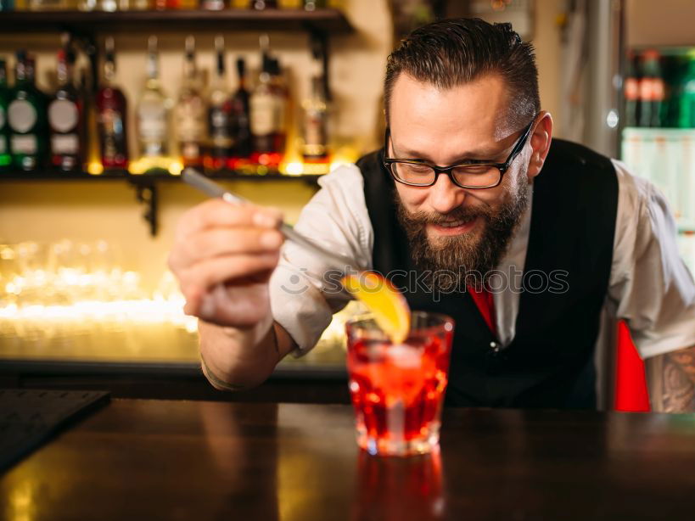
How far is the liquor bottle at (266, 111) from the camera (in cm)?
240.2
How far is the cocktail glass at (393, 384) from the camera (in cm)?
76.4
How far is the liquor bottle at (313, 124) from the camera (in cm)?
245.5
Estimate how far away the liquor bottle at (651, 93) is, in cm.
257.6
